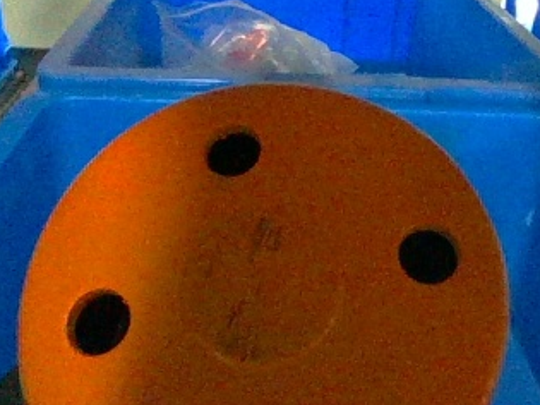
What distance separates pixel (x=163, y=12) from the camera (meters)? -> 0.698 m
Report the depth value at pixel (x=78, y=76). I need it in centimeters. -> 40.8 cm
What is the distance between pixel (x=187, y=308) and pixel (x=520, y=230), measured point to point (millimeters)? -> 414 mm
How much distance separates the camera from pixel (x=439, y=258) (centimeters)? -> 6.6 cm
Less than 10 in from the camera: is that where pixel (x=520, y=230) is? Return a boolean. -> false
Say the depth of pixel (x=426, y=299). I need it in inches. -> 2.5 in
